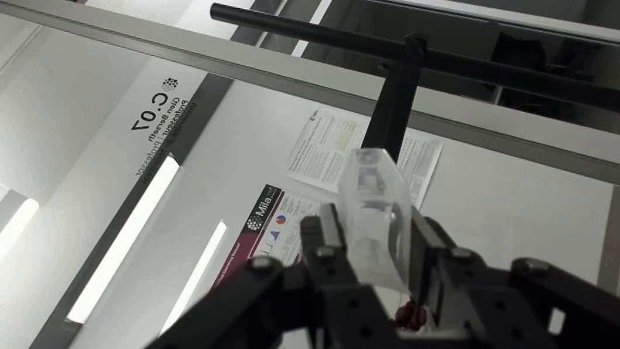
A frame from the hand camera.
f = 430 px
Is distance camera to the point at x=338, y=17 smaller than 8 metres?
Yes.
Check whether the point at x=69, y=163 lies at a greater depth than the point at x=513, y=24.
No.
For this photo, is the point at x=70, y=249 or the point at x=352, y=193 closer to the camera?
The point at x=352, y=193.
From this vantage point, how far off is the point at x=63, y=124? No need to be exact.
~1.5 metres.
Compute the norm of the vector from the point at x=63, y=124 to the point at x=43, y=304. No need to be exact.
~0.6 metres.
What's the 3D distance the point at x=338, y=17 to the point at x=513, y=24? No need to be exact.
~1.3 metres.
